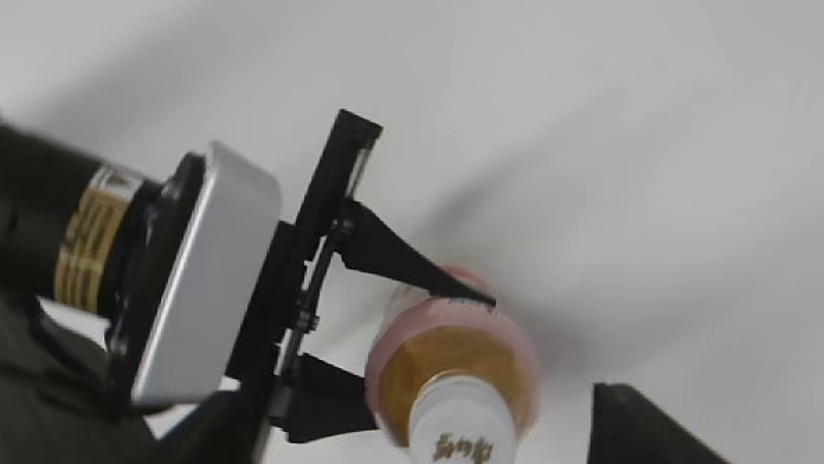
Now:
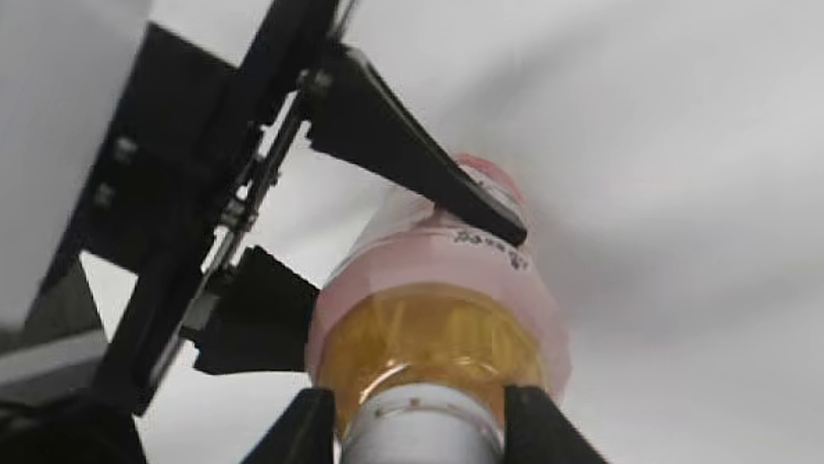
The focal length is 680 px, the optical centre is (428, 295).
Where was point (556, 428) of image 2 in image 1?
on the gripper
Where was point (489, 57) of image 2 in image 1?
[448, 189]
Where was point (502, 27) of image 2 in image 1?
[454, 166]
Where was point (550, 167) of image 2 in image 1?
[509, 262]
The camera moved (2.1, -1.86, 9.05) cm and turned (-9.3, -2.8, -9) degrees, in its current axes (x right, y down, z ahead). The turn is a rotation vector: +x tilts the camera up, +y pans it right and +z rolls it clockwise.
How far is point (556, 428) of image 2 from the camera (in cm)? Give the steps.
Same point in image 1: it moves with the camera, so can't triangulate
Estimated depth ≈ 9.9 cm
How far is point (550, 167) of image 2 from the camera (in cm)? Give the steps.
Same point in image 1: (509, 262)
Lens distortion: small
Without the rotation = (509, 262) rotated by (9.3, 2.8, 9) degrees = (558, 166)
Disparity in x = 558 − 550 = 8 px, too small to triangulate
Estimated depth ≈ 33.2 cm
